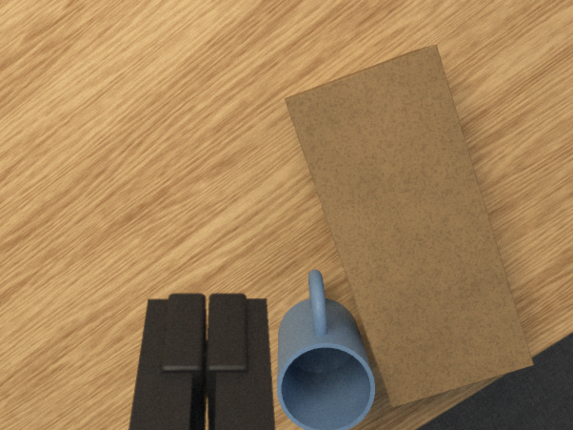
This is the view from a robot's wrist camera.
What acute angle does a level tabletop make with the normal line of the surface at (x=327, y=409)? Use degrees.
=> 0
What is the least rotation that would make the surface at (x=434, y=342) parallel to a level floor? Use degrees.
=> 0
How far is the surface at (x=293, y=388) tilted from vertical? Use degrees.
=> 0
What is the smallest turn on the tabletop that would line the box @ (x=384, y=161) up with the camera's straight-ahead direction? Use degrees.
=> 18
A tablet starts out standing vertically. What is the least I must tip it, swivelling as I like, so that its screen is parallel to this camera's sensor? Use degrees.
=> 79
